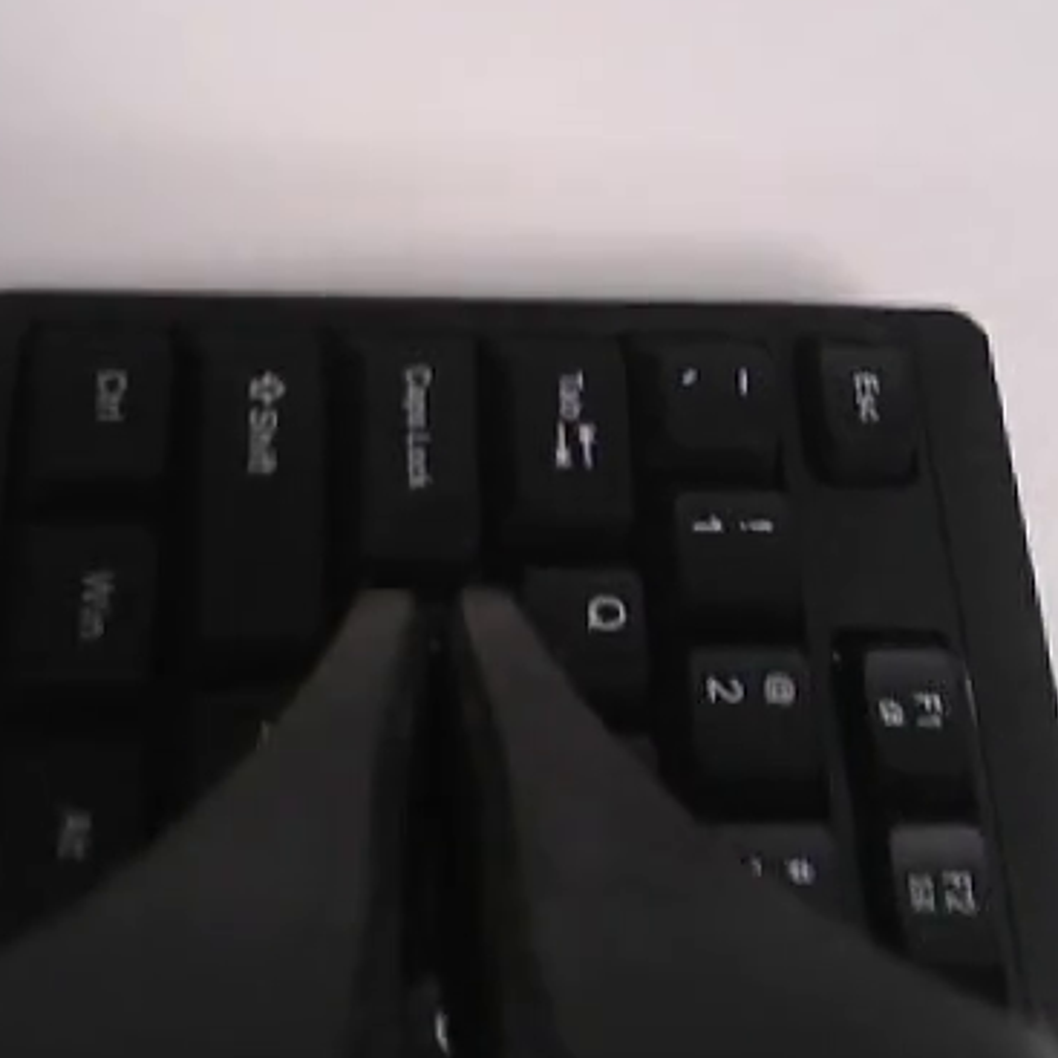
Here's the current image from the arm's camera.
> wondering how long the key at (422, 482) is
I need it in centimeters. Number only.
2.8
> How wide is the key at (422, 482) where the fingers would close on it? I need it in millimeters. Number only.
14
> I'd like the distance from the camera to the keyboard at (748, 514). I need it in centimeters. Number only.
17.1
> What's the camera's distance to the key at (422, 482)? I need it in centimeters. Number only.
16.9
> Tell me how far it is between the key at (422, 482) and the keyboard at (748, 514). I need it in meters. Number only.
0.039
